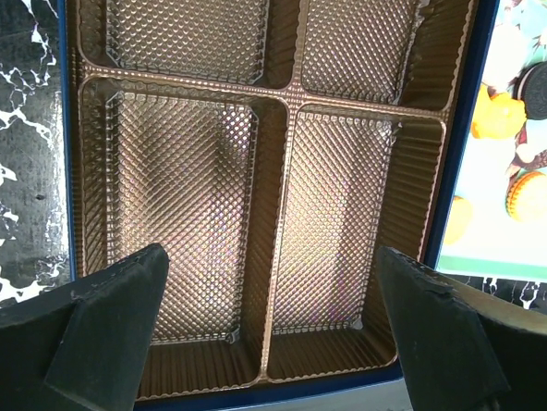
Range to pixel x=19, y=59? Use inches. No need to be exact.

8 in

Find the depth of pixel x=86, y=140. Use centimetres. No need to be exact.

17 cm

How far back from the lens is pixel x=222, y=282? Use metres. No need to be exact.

0.25 m

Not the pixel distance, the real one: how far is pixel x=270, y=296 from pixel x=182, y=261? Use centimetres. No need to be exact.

7 cm

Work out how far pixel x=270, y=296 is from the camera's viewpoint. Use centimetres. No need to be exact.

21 cm

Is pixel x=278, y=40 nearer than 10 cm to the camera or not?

No

